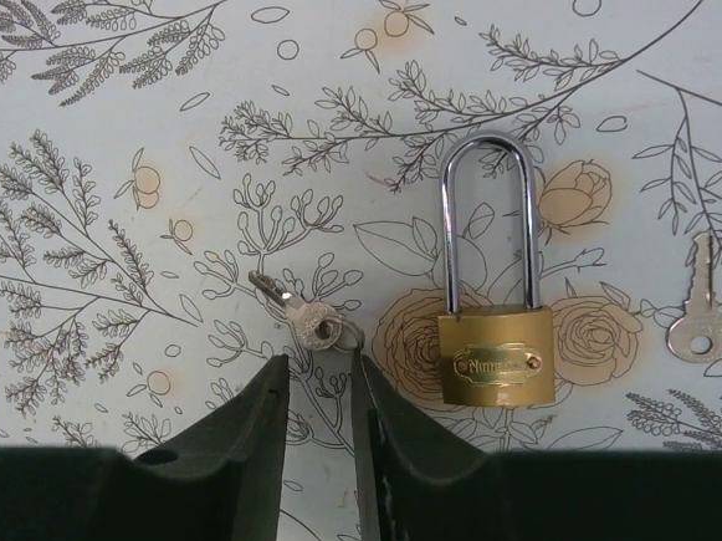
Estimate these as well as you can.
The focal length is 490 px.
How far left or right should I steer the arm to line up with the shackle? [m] 0.058 right
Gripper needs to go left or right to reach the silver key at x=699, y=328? right
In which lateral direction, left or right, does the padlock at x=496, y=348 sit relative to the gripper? right
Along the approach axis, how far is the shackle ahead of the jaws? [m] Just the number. 0.015
